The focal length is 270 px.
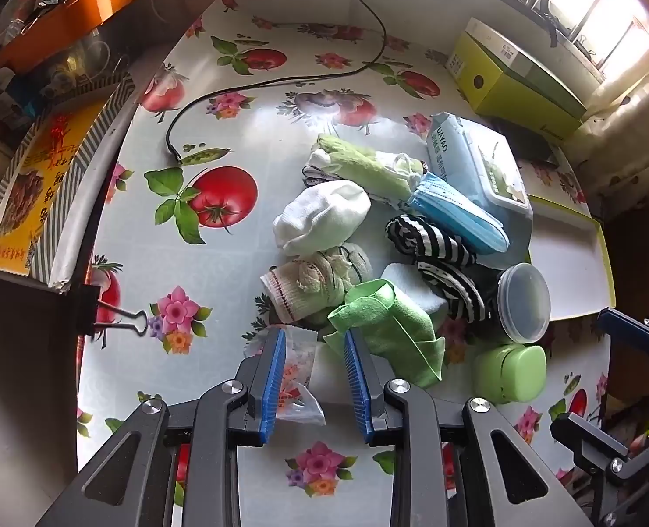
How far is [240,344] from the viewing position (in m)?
0.203

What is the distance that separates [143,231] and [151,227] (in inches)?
0.41

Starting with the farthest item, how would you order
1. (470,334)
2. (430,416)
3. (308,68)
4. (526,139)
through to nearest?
(526,139)
(308,68)
(470,334)
(430,416)

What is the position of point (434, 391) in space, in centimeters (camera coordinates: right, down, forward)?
(10.1, 11.6, 21.0)

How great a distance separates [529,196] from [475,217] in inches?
7.17

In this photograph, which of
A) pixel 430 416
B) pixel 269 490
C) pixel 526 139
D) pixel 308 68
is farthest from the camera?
pixel 526 139

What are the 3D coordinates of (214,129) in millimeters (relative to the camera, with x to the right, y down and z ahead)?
(-122, -153, 260)

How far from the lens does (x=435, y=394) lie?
0.689 feet

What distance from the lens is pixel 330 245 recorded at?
0.601ft

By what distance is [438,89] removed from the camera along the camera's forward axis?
1.139 feet

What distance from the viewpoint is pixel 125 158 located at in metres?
0.219

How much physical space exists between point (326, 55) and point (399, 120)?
17.5cm

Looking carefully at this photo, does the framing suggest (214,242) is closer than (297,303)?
No

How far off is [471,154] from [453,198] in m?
0.084

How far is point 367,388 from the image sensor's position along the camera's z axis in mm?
78

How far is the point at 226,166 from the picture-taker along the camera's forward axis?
0.247m

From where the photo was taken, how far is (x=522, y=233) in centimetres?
21.7

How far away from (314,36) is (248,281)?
44.3cm

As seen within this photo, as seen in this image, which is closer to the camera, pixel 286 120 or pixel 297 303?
pixel 297 303

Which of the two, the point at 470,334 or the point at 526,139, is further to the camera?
the point at 526,139

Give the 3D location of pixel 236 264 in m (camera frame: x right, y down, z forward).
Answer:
(-0.075, 0.001, 0.222)

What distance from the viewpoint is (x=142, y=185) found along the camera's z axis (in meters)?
0.229

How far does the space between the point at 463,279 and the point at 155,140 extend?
33.9 centimetres
